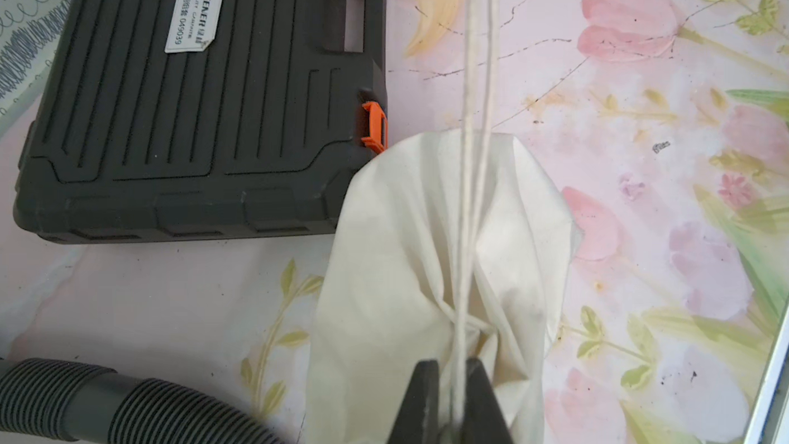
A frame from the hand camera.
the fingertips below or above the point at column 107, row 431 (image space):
above
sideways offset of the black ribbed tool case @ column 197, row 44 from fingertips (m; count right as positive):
-0.205
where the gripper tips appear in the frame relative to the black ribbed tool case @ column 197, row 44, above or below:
below
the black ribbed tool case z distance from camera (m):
0.308
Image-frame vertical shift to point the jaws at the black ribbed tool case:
up
